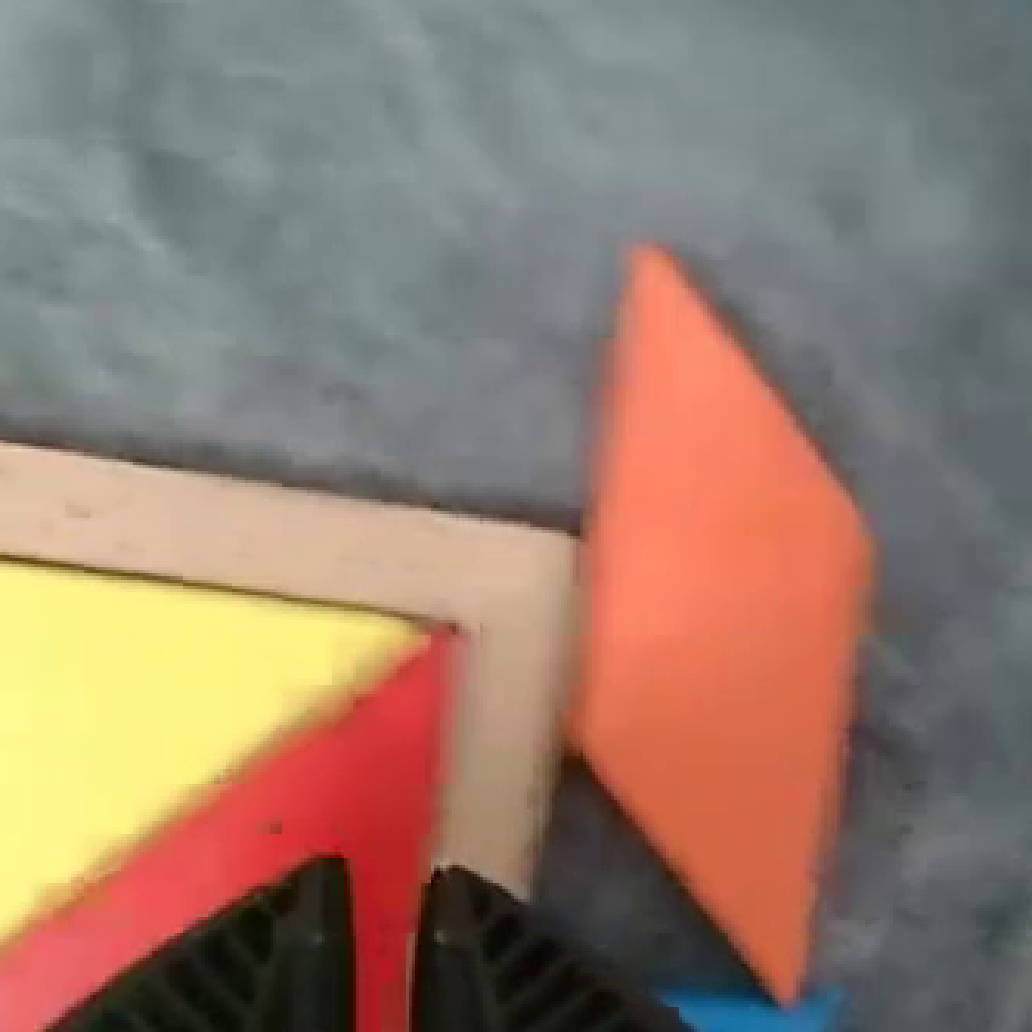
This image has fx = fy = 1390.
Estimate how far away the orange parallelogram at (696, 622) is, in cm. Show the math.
Physical size ≈ 2.7 cm
Opposite edges: (580, 606), (856, 644)
Size in pixels = √((856 − 580)² + (644 − 606)²) = 279 px
Depth = focal length × physical size ÷ size in pixels = 1390 × 2.7 ÷ 279 = 13.5 cm
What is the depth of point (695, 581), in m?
0.136
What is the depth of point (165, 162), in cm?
13.5
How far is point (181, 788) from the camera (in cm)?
13.2
